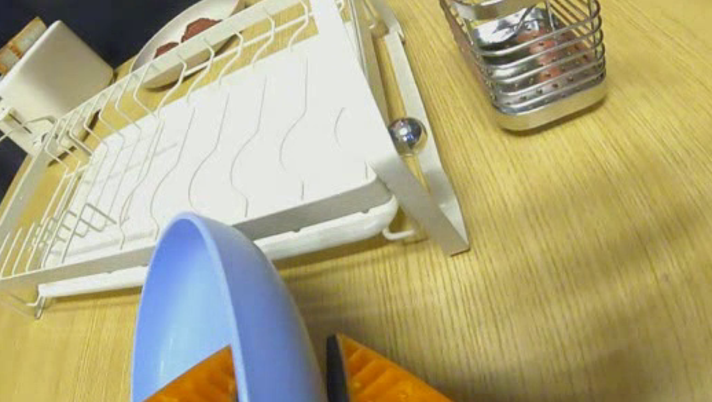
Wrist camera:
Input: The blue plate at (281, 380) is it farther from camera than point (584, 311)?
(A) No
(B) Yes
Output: A
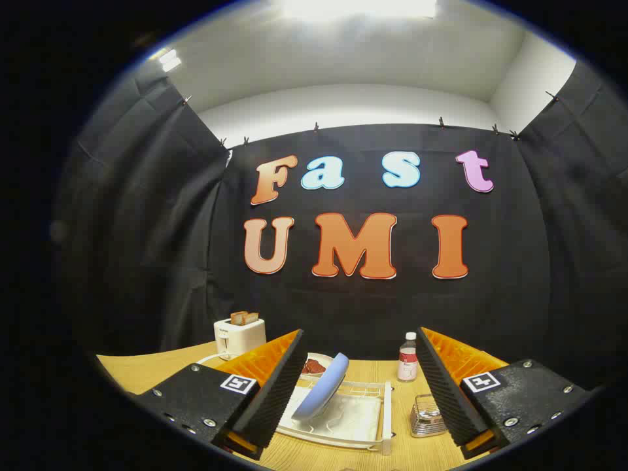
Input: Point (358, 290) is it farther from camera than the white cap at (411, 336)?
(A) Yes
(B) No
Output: A
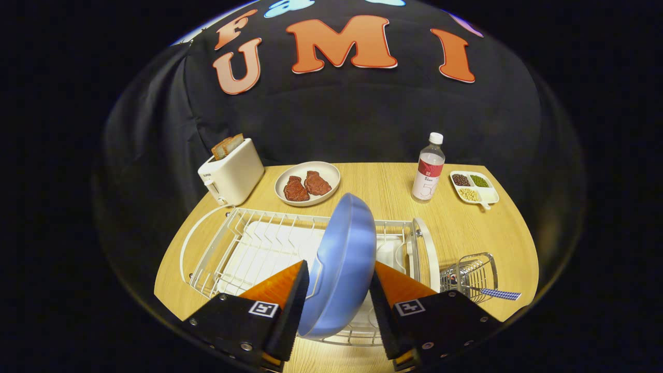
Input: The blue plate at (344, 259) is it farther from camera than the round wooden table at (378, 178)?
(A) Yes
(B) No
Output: B
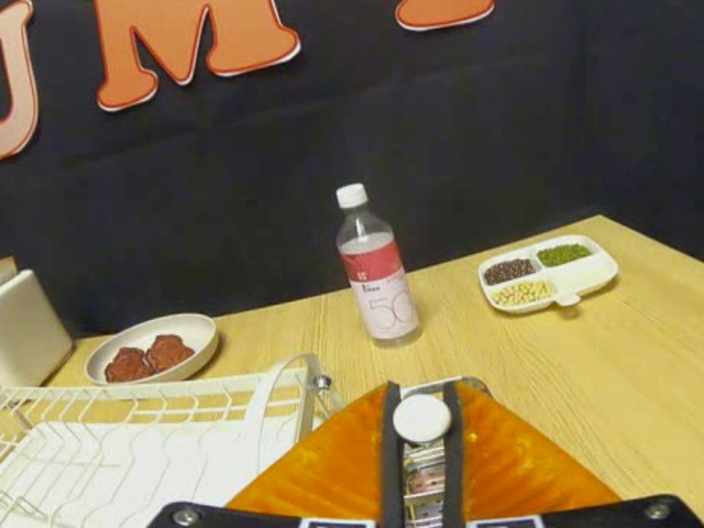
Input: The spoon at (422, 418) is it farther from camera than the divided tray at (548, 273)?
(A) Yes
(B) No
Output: B
